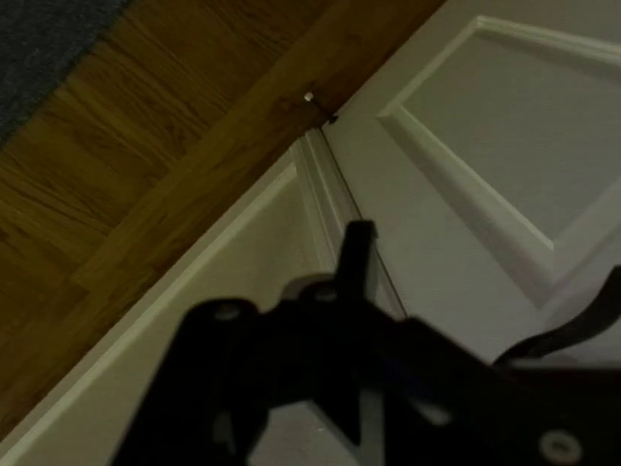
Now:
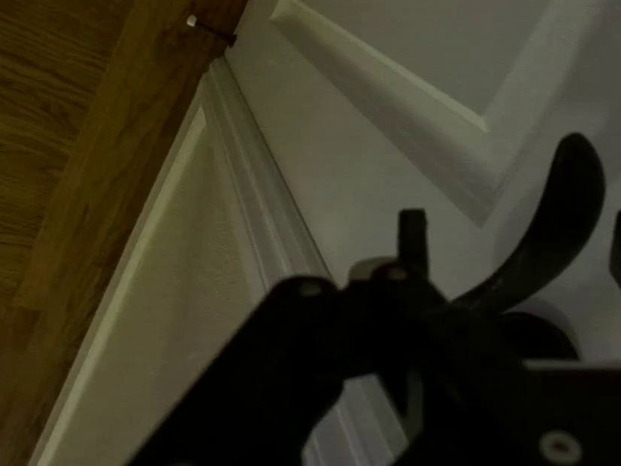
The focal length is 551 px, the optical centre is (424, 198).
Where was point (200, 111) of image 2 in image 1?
[291, 165]
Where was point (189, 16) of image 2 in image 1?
[307, 92]
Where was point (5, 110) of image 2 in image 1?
[139, 121]
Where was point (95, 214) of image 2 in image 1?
[169, 224]
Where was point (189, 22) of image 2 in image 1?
[306, 97]
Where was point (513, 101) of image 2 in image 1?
[576, 236]
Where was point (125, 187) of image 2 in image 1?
[202, 208]
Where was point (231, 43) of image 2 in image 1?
[331, 121]
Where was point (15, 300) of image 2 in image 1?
[73, 275]
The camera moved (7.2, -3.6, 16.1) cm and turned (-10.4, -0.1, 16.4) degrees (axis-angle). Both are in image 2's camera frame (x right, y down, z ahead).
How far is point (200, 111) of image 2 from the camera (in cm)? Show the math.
Same point in image 1: (291, 165)
Lens distortion: small
Corrected for the turn = (291, 165) rotated by (10.4, 0.1, -16.4) degrees = (271, 104)
Parallax in x = 271 − 200 = 71 px
Pixels from centre = 271 − 424 = -153 px
Depth = (focal length × move right − pixels from centre × move ahead) ÷ parallax = (551 × 7.2 − (-153) × 16.1) ÷ 71 = (3967.2 − (-2463.3)) ÷ 71 = 6430.5 ÷ 71 = 90.6 cm
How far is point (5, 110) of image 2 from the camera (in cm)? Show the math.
Same point in image 1: (139, 121)
Lens distortion: small
Corrected for the turn = (139, 121) rotated by (10.4, 0.1, -16.4) degrees = (107, 105)
Parallax in x = 107 − 5 = 102 px
Pixels from centre = 107 − 424 = -317 px
Depth = (focal length × move right − pixels from centre × move ahead) ÷ parallax = (551 × 7.2 − (-317) × 16.1) ÷ 102 = (3967.2 − (-5103.7)) ÷ 102 = 9070.9 ÷ 102 = 88.9 cm
